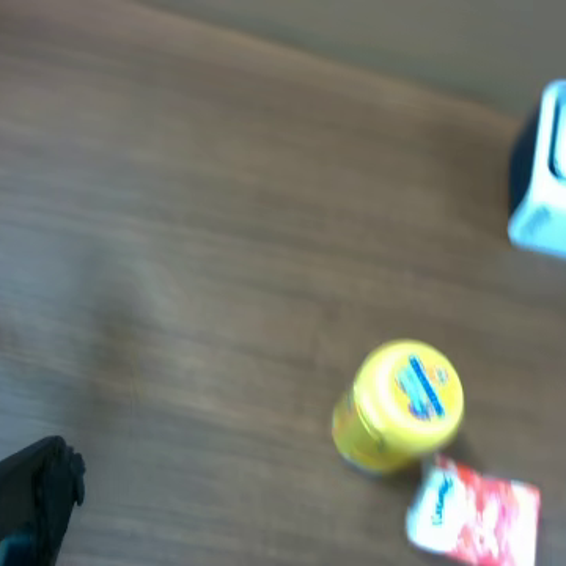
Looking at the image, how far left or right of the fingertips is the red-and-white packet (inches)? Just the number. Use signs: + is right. +3.3
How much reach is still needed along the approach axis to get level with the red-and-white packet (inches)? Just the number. 5.4
